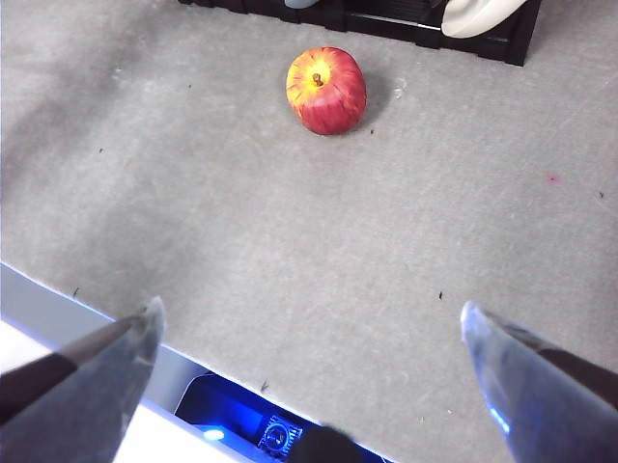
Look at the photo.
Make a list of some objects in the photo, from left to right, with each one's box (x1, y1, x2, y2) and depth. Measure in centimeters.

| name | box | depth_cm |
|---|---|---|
| black plastic crate | [179, 0, 541, 66] | 41.5 |
| red apple | [287, 47, 366, 135] | 36.8 |

